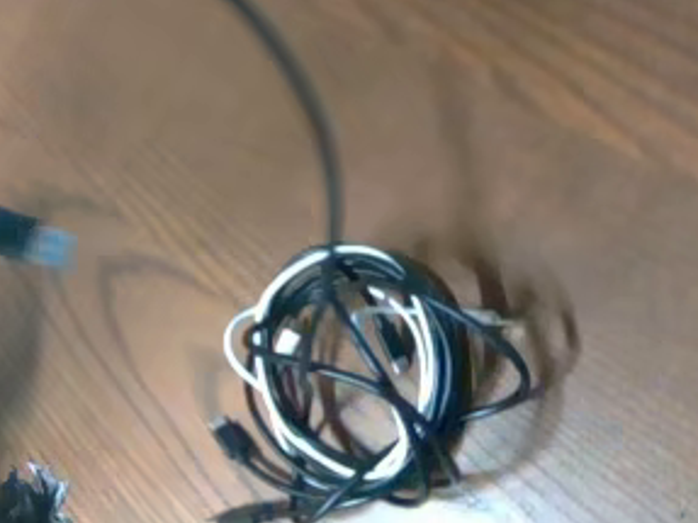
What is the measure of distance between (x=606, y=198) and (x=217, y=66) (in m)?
0.280

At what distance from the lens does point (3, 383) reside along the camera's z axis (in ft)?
1.810

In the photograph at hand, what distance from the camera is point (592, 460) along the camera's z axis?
34.5 centimetres

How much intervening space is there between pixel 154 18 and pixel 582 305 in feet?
1.240

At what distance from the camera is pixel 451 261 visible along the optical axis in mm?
407

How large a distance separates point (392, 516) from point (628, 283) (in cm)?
16.1

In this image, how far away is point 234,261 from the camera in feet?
1.571

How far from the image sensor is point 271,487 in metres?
0.425

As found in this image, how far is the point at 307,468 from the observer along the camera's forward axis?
0.396m

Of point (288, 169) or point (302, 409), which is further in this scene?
point (288, 169)

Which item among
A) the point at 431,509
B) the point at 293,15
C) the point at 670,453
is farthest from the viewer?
the point at 293,15

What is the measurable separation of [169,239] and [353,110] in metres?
0.145

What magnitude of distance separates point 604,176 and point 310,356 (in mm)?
177

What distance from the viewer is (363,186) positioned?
0.447 m

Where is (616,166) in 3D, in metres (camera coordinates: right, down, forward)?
(0.131, -0.046, 0.375)

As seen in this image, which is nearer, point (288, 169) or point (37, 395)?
point (288, 169)

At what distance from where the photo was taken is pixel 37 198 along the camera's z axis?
1.921ft

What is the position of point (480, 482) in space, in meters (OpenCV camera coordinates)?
(0.063, 0.104, 0.368)

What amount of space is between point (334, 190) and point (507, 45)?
12.6 centimetres

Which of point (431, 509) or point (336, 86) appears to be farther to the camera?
point (336, 86)

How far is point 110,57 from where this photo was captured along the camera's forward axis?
1.928 feet

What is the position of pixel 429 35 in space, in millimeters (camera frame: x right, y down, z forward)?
(47, -130, 451)

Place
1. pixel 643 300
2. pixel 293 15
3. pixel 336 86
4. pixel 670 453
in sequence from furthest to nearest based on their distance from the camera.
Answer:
pixel 293 15
pixel 336 86
pixel 643 300
pixel 670 453
